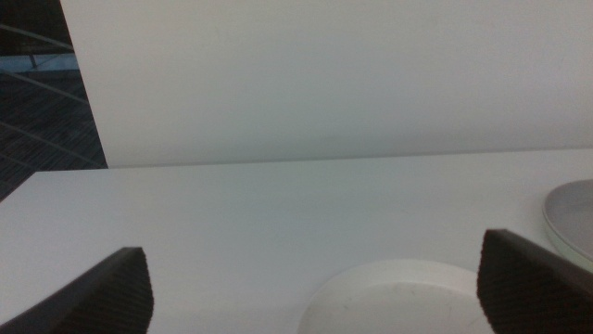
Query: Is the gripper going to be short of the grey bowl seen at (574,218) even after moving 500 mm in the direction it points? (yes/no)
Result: no
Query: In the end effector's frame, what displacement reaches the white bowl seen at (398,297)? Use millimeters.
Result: 82 mm to the right, 156 mm down, 190 mm forward
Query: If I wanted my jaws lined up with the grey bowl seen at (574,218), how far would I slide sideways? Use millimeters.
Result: 289 mm to the right
